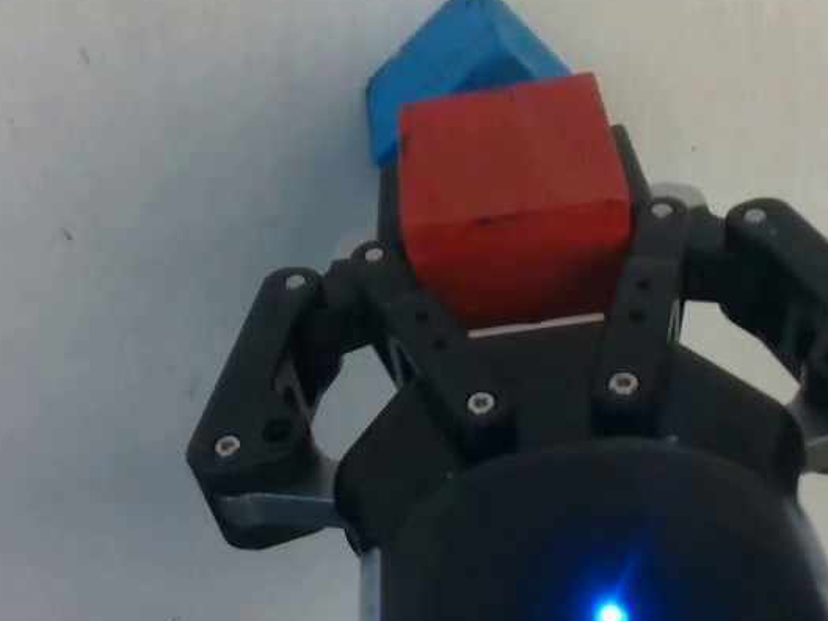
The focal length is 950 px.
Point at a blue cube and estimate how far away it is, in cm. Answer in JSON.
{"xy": [475, 44], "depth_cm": 25.9}
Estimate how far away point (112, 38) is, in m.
0.297
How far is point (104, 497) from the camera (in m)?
0.433
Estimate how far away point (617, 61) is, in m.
0.313
